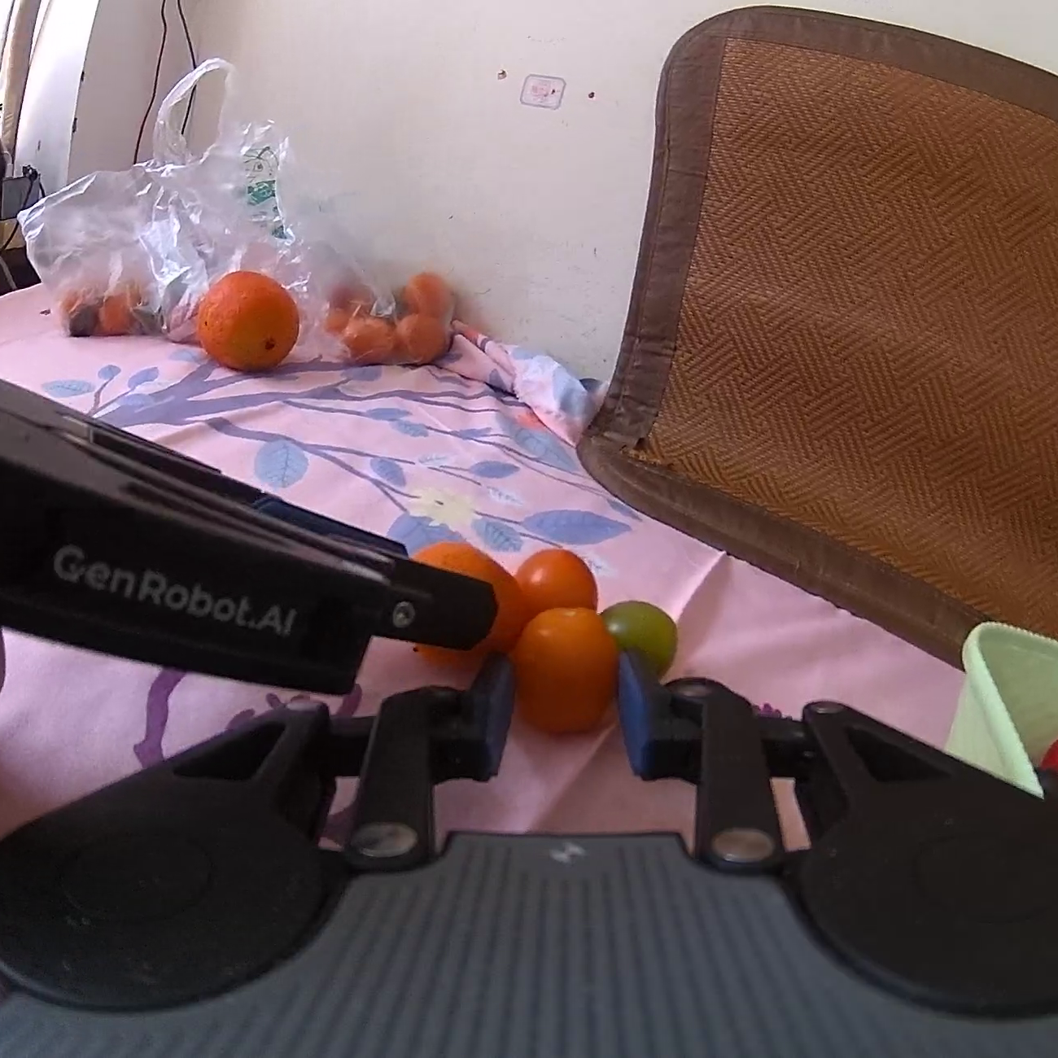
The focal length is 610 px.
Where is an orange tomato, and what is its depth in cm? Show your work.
Location: (566, 655)
Edges: (564, 608), (564, 732)
Apparent size = 732 - 608 = 124 px
True size ≈ 3.4 cm
Depth = focal length · true size / apparent size = 610 · 3.4 / 124 = 16.7 cm
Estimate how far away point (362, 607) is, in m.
0.083
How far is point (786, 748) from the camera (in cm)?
8.7
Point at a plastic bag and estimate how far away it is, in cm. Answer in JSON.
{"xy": [131, 247], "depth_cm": 36.1}
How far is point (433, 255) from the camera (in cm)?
44.7
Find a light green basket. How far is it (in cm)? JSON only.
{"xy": [1031, 688], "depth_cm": 17.7}
